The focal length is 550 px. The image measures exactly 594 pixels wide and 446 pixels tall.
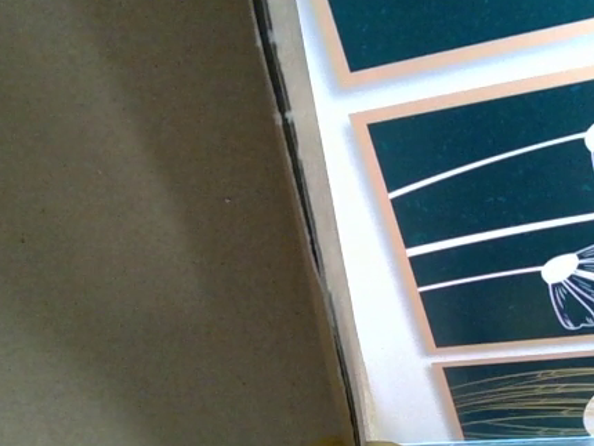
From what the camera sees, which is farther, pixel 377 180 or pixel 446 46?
pixel 377 180

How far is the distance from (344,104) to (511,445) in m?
0.591

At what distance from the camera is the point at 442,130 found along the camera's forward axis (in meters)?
0.404

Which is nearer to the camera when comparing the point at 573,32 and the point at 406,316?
the point at 573,32

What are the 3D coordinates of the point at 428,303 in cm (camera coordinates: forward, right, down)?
(54.5, 13.5, 8.2)

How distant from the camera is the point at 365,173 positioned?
0.441m

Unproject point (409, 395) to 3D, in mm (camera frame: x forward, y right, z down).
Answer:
(683, 146, 224)

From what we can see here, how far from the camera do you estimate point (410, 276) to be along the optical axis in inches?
20.53

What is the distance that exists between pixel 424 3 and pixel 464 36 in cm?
3.4

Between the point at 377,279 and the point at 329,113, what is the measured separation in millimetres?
191

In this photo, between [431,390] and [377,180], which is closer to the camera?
[377,180]

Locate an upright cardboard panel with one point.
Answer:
[87, 211]

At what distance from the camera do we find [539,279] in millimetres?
499

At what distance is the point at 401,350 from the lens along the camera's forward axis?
0.613 m

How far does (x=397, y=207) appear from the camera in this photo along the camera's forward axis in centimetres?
46.2

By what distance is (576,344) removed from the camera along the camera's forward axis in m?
0.560

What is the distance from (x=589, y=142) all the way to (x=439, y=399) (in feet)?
1.355

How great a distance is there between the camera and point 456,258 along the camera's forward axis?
0.496 m
